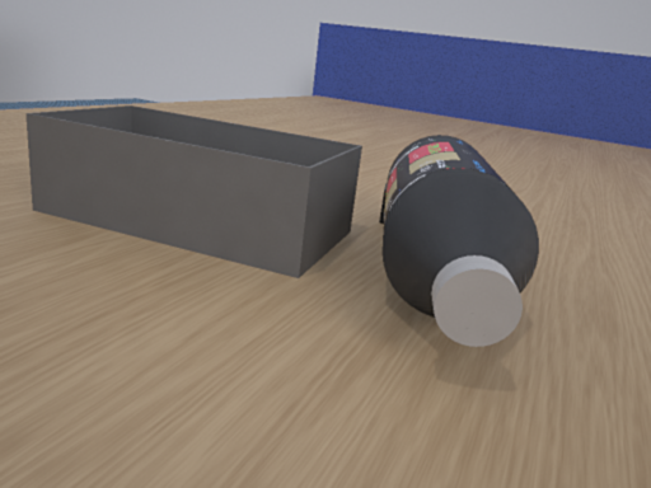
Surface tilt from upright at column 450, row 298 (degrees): 0 deg
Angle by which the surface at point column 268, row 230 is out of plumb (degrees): 0 deg
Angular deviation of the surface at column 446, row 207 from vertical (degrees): 51 deg
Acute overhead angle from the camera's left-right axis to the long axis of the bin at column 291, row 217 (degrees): 20 deg
